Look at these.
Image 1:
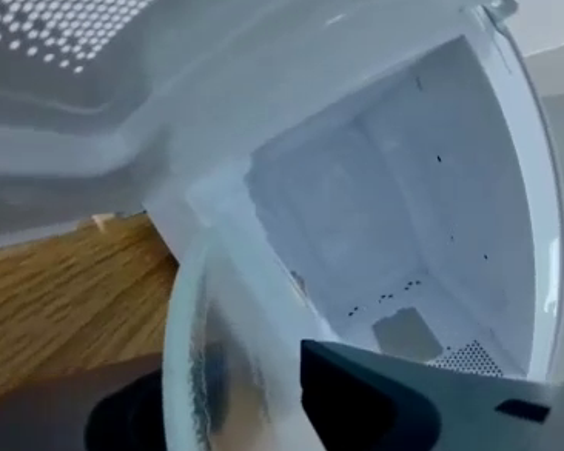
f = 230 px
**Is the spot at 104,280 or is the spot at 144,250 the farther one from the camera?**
Probably the spot at 144,250.

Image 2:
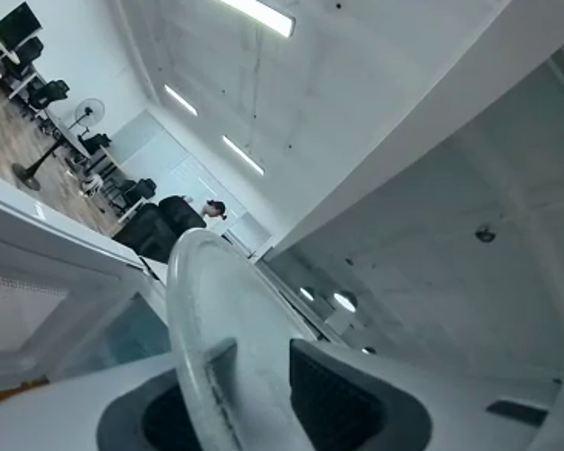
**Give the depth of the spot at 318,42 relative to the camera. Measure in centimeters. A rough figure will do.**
195 cm or so.

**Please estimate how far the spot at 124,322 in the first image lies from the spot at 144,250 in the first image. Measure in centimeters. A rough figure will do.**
My estimate is 5 cm.

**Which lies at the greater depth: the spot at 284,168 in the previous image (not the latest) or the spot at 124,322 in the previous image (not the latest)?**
The spot at 284,168 in the previous image (not the latest) is further away.

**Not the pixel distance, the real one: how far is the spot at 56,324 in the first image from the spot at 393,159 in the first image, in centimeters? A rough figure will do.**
36 cm or so.

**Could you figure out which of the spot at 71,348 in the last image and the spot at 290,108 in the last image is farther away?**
The farther one is the spot at 290,108 in the last image.

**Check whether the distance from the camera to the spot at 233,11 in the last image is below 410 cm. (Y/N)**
Y

